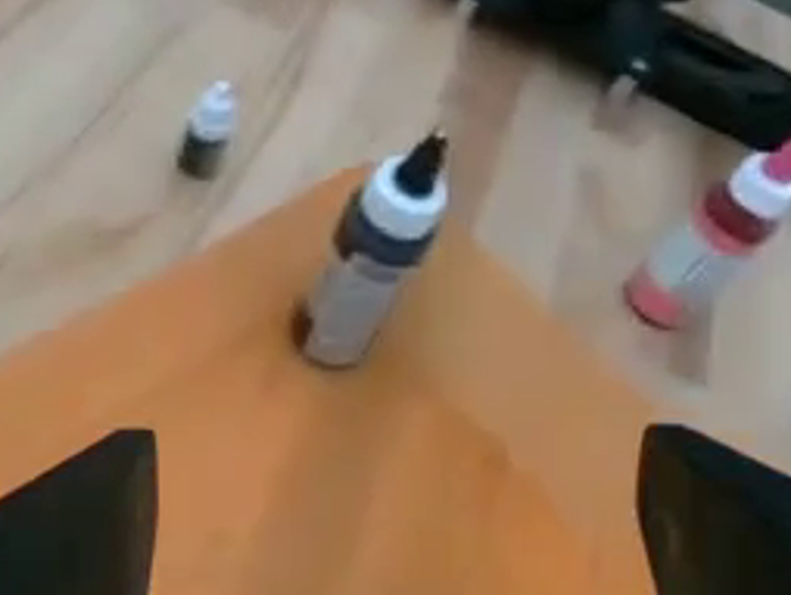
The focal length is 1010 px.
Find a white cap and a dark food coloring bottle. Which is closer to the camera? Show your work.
White cap: at (216, 116), depth ≈ 44.2 cm
Dark food coloring bottle: at (393, 210), depth ≈ 35.5 cm
Comparison: 35.5 < 44.2
Closer to the camera: dark food coloring bottle
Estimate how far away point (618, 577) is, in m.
0.41
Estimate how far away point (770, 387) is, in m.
0.51
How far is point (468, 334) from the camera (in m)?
0.42
